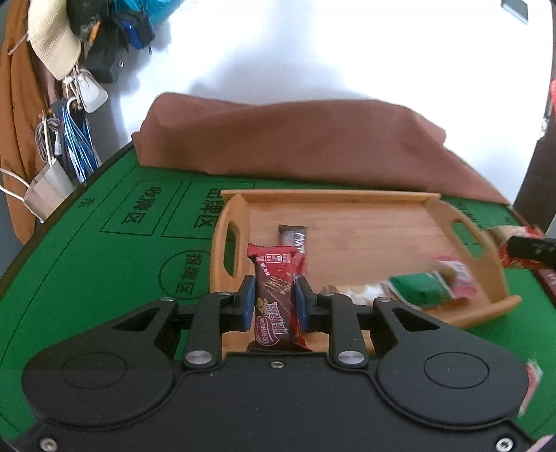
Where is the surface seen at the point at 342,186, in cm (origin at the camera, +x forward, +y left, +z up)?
(49.4, -13.0, 7.1)

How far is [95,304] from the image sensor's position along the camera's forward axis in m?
0.246

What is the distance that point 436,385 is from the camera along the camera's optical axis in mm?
43

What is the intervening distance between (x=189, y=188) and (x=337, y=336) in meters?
0.440

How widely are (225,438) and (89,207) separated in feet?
1.671

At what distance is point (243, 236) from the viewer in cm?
32.6

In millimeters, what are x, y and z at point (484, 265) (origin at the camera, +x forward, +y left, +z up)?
(275, -293, -60)

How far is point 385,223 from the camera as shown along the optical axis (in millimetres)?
373

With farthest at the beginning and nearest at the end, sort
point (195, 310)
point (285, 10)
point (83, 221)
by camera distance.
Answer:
point (285, 10) > point (83, 221) > point (195, 310)

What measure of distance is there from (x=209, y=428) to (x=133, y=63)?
1185 millimetres

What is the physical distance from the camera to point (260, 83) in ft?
2.802

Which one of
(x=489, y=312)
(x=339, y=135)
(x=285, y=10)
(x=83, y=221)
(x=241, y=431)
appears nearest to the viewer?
(x=241, y=431)

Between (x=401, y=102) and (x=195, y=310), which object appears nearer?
(x=195, y=310)

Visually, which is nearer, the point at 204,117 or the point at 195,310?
the point at 195,310

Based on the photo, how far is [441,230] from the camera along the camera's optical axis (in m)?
0.365

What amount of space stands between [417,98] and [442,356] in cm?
104.0

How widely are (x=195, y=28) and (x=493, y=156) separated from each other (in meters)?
1.384

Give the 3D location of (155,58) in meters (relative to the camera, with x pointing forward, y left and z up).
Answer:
(0.798, 0.477, 0.655)

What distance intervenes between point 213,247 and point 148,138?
0.360 m

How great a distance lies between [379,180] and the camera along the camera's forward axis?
0.489 metres

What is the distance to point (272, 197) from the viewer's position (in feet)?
1.303

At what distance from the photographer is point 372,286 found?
0.255 metres

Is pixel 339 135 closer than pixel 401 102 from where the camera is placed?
Yes
